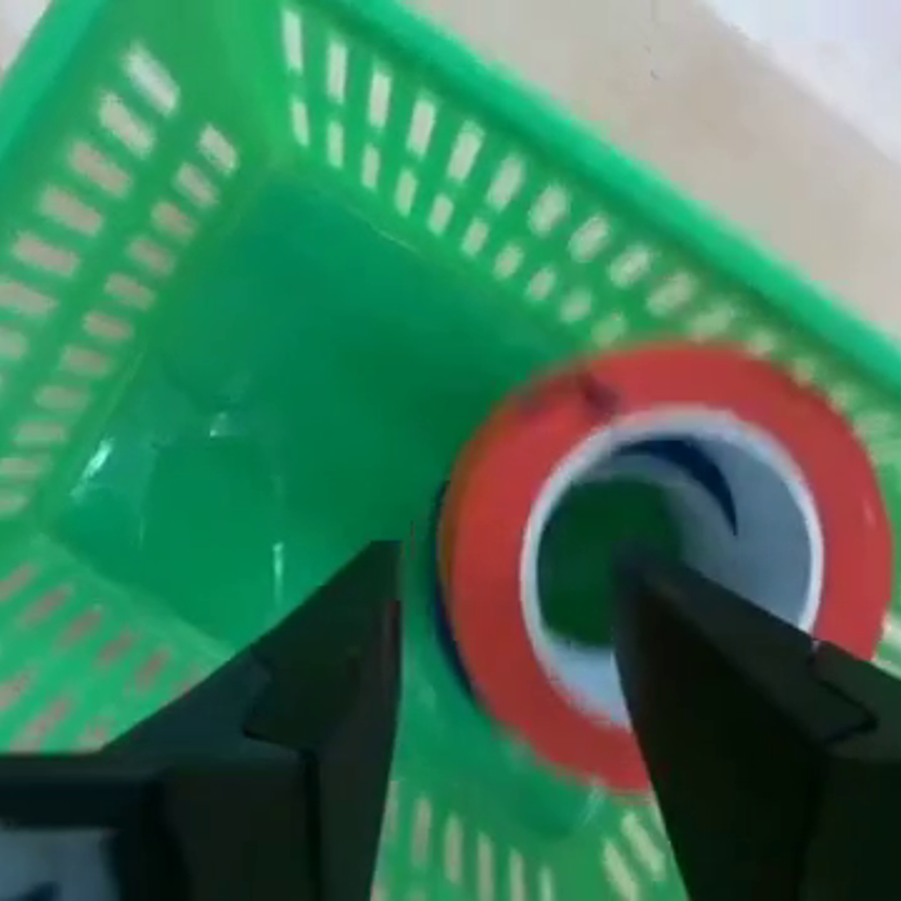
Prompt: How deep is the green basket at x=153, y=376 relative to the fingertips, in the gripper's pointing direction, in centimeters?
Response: The green basket at x=153, y=376: 5.1 cm.

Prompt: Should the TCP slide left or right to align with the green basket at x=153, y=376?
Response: The green basket at x=153, y=376? left.

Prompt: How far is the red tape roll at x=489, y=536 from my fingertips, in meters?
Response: Estimated at 0.009 m.

